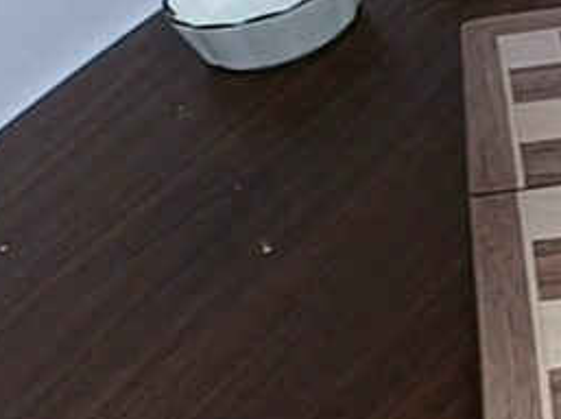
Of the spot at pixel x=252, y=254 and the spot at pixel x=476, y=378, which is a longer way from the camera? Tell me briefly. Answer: the spot at pixel x=252, y=254
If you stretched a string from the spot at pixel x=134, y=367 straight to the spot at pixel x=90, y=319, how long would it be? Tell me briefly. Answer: Around 1.8 in.
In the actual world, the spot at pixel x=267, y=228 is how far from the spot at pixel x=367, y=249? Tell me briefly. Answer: 2.3 in or so.
